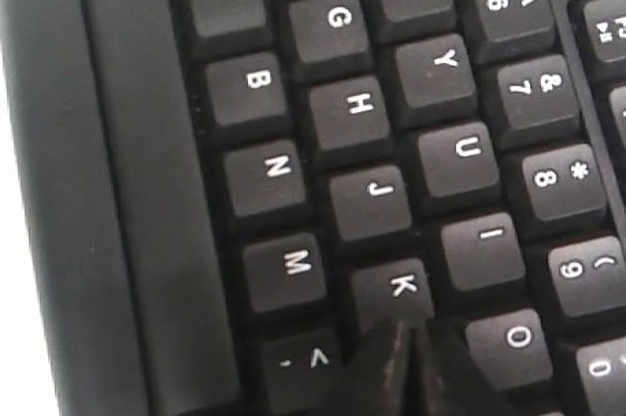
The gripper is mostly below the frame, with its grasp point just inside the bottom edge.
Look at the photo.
In gripper-forward terms, how far away is the keyboard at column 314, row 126 from the tips (m)? -> Approx. 0.031m.
If I wanted my jaws lined up with the keyboard, how far would I slide sideways (m)? -> Left 0.019m.
My camera shows the keyboard; should I move up or down in this frame to point straight at it? -> Up.
